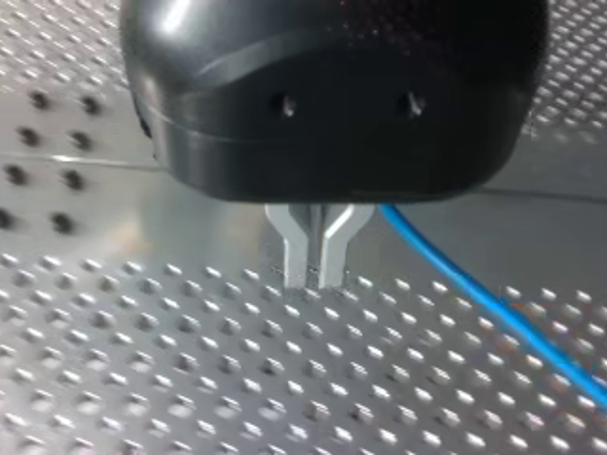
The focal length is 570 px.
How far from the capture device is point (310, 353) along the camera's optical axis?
0.275m

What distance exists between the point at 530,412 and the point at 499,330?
42 mm

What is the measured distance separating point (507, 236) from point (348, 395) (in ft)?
0.464

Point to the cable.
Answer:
[518,328]

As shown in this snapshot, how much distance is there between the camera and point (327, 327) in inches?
11.21

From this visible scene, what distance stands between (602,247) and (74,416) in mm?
297

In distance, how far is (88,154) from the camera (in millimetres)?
329

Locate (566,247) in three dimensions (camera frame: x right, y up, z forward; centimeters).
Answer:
(15.0, -1.2, 34.0)

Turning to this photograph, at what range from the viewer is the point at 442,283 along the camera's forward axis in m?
0.312

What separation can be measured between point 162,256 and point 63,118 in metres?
0.117

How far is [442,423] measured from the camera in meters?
0.264

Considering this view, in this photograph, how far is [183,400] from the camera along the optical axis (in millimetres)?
252

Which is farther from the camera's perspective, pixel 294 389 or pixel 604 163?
pixel 604 163

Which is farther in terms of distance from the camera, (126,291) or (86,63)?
(86,63)

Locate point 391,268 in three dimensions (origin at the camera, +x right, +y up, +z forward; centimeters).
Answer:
(4.7, -2.2, 31.3)

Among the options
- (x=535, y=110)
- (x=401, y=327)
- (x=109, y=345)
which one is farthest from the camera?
(x=535, y=110)

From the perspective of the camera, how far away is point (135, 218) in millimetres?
307

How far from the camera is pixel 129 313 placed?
0.894ft
